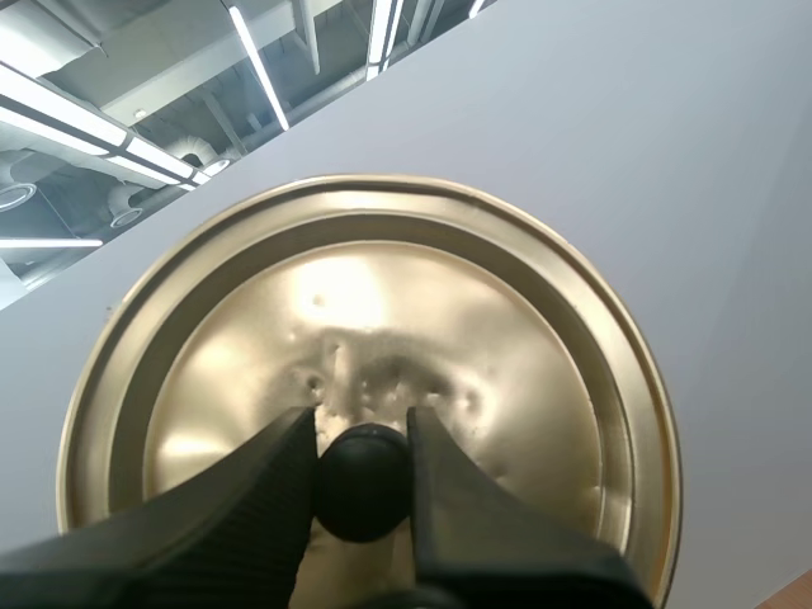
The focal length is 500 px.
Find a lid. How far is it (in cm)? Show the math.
Location: (357, 297)
Opposite edges: (103, 336), (667, 407)
Size in the image = sqrt((667 - 103)**2 + (407 - 336)**2) = 568 px
Physical size ~ 15.9 cm
Distance from the camera = focal length * physical size / size in the image = 500 * 15.9 / 568 = 14.0 cm
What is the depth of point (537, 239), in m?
0.144
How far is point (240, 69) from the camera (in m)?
2.672
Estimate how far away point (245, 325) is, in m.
0.151
